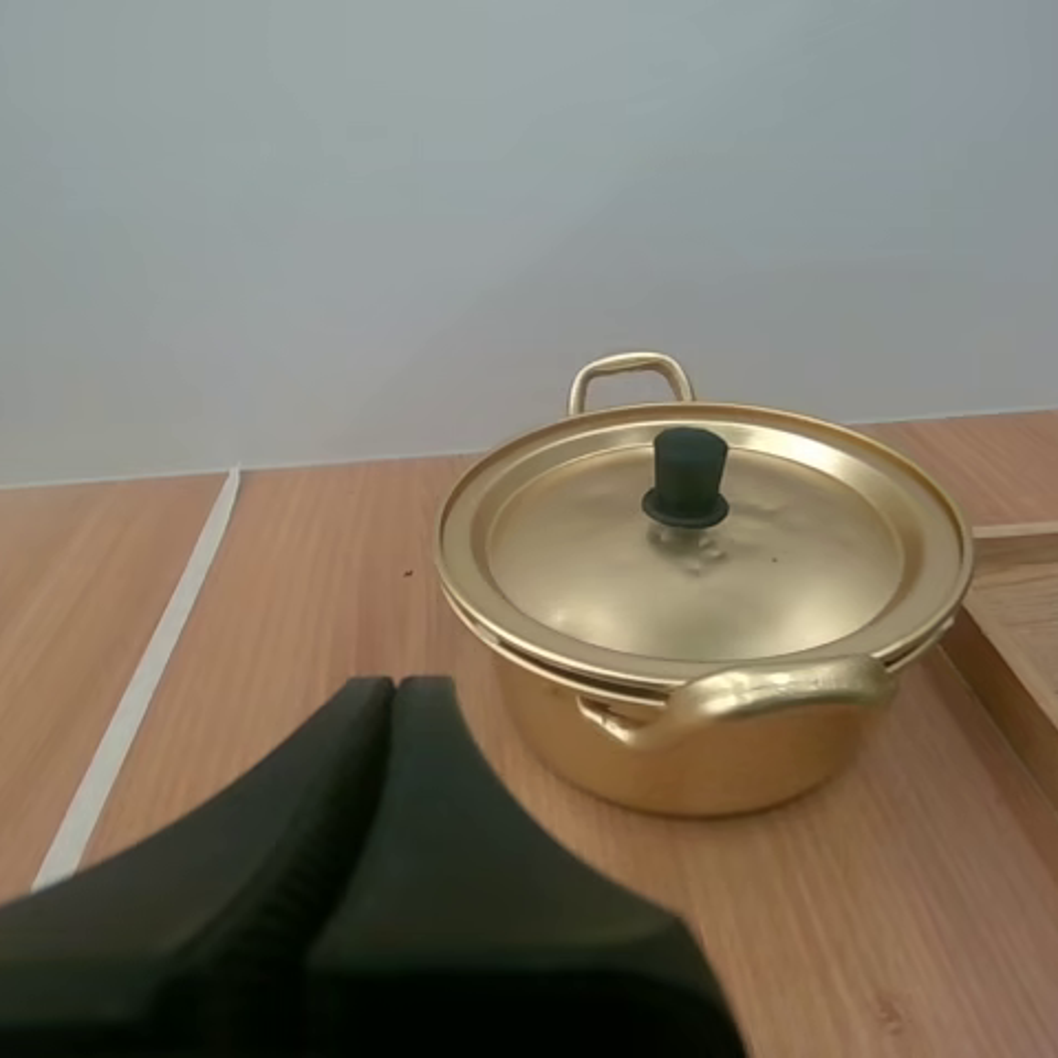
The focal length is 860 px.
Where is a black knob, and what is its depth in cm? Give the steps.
Position in the image: (691, 457)
Edges: (685, 428), (685, 527)
Apparent span = 527 - 428 = 99 px
Real span ≈ 3.2 cm
Distance from the camera = focal length * real span / apparent span = 860 * 3.2 / 99 = 27.8 cm
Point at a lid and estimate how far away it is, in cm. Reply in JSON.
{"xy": [598, 552], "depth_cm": 27.7}
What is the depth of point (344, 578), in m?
0.402
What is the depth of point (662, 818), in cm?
27.4
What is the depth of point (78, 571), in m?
0.421
